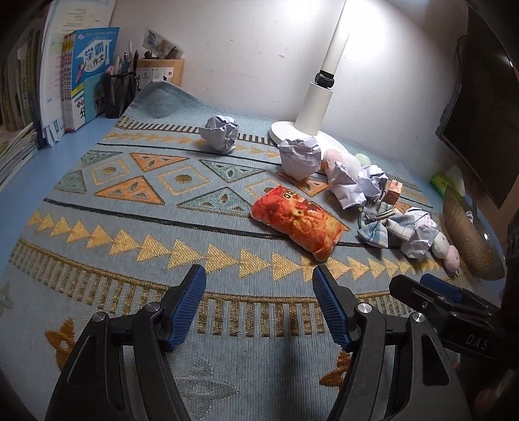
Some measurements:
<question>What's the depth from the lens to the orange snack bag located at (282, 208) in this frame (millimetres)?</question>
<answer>Approximately 174 millimetres.</answer>
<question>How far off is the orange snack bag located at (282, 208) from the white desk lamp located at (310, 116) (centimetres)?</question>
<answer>Close to 24.5 centimetres.</answer>
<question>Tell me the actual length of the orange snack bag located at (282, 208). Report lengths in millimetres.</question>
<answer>Around 78 millimetres long.</answer>
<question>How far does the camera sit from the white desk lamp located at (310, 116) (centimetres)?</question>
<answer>Maybe 32.5 centimetres.</answer>
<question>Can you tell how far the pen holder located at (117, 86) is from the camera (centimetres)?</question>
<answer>Roughly 25.4 centimetres from the viewpoint.</answer>
